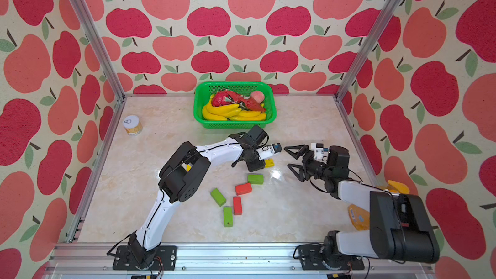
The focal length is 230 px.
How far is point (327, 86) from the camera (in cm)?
123.1
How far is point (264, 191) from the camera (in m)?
0.909
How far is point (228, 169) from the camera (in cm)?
96.6
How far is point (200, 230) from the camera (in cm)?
81.3
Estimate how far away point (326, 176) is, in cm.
73.4
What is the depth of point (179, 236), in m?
0.813
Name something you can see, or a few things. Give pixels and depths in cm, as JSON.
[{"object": "green block", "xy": [228, 217], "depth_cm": 82.5}, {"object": "yellow banana bunch", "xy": [234, 112], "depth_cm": 104.7}, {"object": "green plastic basket", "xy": [203, 90], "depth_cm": 115.3}, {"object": "red snack packet", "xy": [221, 97], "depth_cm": 110.6}, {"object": "green block", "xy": [216, 194], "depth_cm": 87.8}, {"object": "red block", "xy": [237, 201], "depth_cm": 86.3}]
